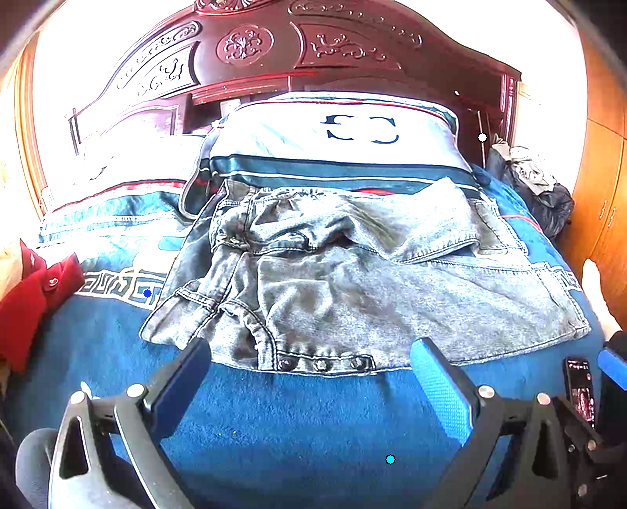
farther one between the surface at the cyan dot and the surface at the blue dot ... The surface at the blue dot
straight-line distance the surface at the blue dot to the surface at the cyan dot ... 33.8cm
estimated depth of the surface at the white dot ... 56.3cm
